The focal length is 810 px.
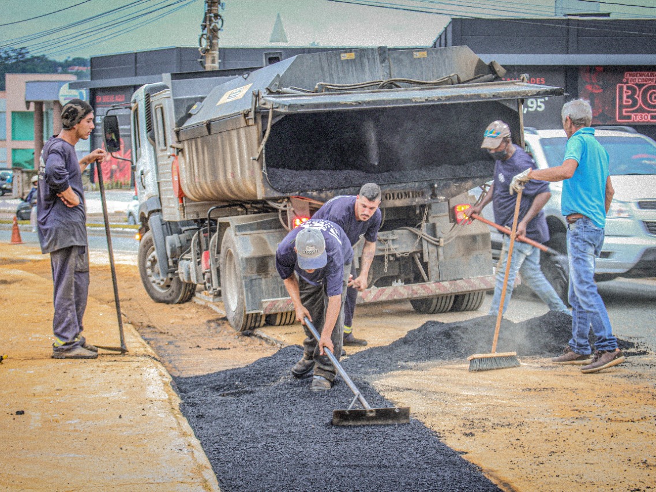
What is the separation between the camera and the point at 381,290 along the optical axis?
844 cm

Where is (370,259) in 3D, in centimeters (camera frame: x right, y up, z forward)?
(34, -11, 657)

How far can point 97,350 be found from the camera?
278 inches

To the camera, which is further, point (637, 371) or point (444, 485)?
point (637, 371)

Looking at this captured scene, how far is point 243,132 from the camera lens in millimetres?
8083

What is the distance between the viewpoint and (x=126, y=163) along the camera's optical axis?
47.7 meters

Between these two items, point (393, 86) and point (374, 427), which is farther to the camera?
point (393, 86)

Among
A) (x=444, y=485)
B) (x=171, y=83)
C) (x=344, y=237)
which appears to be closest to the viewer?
(x=444, y=485)

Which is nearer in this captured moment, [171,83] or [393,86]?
[393,86]

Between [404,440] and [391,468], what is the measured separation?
44 cm

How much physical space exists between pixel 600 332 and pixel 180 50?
38893mm

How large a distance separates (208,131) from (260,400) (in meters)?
4.18

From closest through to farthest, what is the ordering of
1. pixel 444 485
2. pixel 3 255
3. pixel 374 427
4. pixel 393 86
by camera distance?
pixel 444 485 < pixel 374 427 < pixel 393 86 < pixel 3 255

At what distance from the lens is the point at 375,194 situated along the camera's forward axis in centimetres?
576

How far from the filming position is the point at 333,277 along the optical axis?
5512 millimetres

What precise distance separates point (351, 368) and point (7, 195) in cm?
4801

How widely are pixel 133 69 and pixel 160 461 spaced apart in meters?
42.4

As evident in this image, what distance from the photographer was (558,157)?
9.95 m

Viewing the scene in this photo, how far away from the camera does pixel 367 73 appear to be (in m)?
8.51

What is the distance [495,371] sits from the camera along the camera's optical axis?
6.17 m

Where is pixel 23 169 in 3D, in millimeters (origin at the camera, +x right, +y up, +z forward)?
(-14099, 3532, 37794)

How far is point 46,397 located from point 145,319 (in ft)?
16.0

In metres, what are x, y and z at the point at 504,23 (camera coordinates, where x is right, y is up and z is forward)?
(5.79, 7.28, 26.64)
